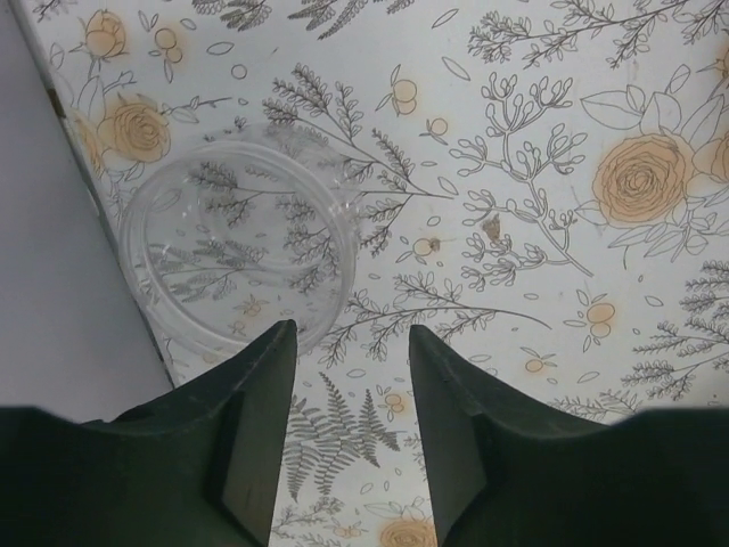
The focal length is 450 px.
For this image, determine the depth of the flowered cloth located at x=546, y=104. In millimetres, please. ~180 millimetres
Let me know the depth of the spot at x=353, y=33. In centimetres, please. ~17.5 centimetres
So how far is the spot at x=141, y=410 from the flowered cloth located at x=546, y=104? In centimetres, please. ~18.0 centimetres
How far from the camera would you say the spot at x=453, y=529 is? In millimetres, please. ~84 millimetres
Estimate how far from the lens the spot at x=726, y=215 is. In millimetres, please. ~192 millimetres
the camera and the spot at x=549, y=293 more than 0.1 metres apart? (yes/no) Yes
